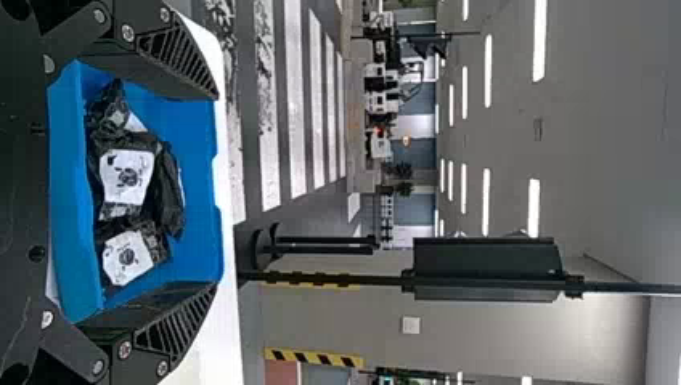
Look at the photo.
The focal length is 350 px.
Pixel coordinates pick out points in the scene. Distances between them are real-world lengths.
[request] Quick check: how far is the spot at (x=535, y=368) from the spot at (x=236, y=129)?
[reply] 2.68 m
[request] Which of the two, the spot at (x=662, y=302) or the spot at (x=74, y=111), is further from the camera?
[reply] The spot at (x=662, y=302)
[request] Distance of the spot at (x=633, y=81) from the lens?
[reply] 2.48 m
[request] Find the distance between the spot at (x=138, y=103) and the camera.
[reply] 0.50 m
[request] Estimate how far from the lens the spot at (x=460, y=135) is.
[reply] 8.76 m
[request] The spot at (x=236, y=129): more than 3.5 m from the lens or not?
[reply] No
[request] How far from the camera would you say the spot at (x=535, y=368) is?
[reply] 2.42 m
